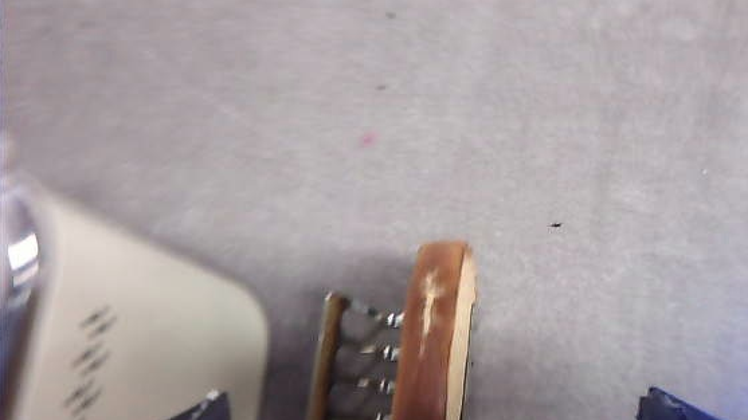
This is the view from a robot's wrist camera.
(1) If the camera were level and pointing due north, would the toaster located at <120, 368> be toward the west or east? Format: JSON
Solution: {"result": "west"}
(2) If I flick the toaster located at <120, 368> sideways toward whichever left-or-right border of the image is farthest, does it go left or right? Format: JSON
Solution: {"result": "right"}
